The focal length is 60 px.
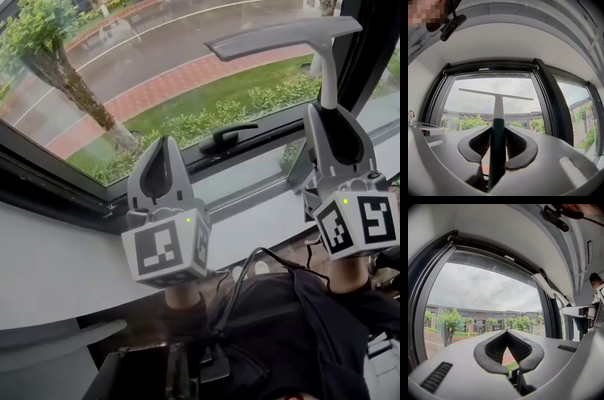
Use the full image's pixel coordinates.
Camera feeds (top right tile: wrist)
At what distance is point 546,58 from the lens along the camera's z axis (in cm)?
44.1

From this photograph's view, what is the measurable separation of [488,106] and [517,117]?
20.8 cm

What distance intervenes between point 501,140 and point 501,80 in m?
0.44

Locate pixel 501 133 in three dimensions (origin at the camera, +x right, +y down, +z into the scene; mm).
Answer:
(-7, 58, 86)

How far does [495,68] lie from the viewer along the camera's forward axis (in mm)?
387

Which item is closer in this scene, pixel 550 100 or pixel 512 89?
pixel 550 100

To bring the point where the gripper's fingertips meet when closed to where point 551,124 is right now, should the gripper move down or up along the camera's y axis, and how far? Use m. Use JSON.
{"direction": "down", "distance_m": 0.093}

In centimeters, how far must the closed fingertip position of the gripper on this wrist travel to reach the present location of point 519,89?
37.4

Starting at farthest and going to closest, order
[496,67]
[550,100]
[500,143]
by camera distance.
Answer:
[496,67] > [550,100] > [500,143]

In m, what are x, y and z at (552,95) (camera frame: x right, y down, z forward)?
(0.273, -0.011, 0.293)

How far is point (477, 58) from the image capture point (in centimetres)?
42.1

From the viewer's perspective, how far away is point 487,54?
40.2cm

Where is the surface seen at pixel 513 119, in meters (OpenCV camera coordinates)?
(0.051, 0.137, 0.356)

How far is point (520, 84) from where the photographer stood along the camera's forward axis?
0.46 m

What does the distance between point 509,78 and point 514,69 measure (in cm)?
9.3

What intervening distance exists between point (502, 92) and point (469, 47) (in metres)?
0.46

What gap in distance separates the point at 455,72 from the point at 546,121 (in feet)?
2.45

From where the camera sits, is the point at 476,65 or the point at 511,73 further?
the point at 511,73

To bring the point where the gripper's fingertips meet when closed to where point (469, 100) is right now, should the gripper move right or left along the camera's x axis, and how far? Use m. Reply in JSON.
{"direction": "left", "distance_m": 0.257}

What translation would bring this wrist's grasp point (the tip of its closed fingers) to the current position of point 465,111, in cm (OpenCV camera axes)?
(-27.3, 5.0, 24.7)

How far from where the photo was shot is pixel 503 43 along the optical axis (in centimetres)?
33.6

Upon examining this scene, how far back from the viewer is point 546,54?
0.40m

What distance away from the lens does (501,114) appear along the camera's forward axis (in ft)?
0.33

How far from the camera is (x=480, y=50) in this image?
1.180 feet

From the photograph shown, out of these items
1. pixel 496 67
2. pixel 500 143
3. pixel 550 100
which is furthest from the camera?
pixel 496 67

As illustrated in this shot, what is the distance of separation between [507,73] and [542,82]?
0.942ft
